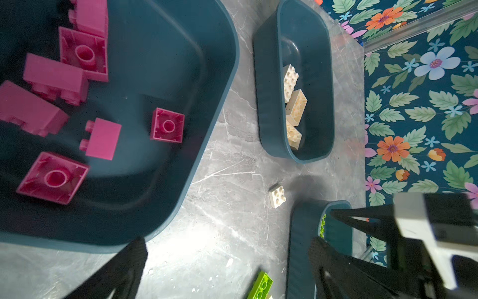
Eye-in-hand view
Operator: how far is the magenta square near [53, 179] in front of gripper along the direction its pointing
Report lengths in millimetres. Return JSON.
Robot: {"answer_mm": 55}
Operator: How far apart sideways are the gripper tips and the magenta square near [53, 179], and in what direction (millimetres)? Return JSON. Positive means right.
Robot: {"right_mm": -146}
